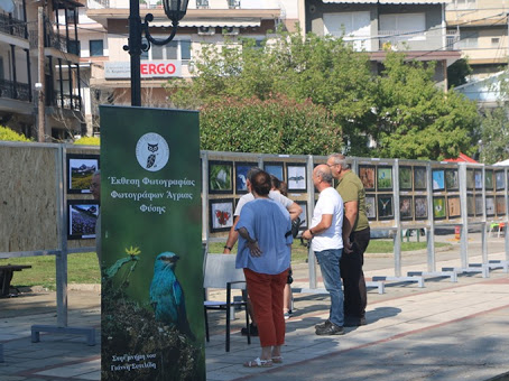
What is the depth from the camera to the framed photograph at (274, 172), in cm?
1357.0
